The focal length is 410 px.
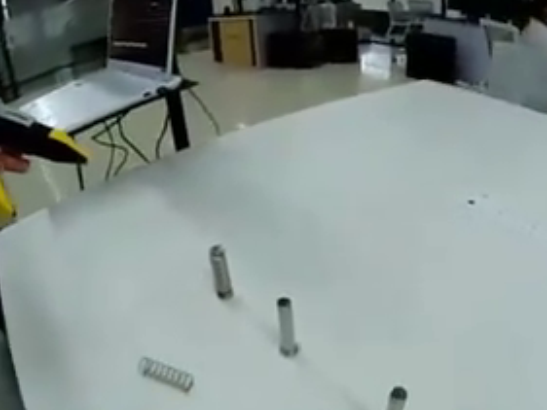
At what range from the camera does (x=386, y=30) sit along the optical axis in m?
5.208

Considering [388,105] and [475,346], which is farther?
[388,105]

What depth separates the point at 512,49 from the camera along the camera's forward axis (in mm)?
1086

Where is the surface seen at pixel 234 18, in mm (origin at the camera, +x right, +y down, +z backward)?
(-504, -2424, -4927)

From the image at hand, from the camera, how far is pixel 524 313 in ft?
1.114

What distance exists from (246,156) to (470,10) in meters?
5.152

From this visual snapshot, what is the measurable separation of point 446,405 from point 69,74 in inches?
247.31

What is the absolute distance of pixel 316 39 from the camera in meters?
4.897

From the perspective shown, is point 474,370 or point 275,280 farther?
point 275,280

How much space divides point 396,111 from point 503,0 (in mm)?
4877

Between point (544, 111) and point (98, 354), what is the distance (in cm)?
131.9

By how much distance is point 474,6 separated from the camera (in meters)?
4.423

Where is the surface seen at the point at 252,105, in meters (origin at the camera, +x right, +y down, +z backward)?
(-0.192, -0.892, -3.617)

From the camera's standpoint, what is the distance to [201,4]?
5.540 m

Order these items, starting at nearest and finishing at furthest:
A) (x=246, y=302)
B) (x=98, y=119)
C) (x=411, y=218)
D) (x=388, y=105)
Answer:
(x=246, y=302)
(x=411, y=218)
(x=98, y=119)
(x=388, y=105)

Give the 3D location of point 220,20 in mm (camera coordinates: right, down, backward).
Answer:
(-693, -2460, -5044)

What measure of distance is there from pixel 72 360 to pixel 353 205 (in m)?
0.388

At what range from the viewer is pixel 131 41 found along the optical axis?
73.1 cm

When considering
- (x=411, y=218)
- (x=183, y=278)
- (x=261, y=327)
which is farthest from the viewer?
(x=411, y=218)

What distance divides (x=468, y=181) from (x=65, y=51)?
613.5cm

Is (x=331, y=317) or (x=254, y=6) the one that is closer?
(x=331, y=317)

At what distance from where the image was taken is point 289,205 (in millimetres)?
556

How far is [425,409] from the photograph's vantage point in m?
0.269
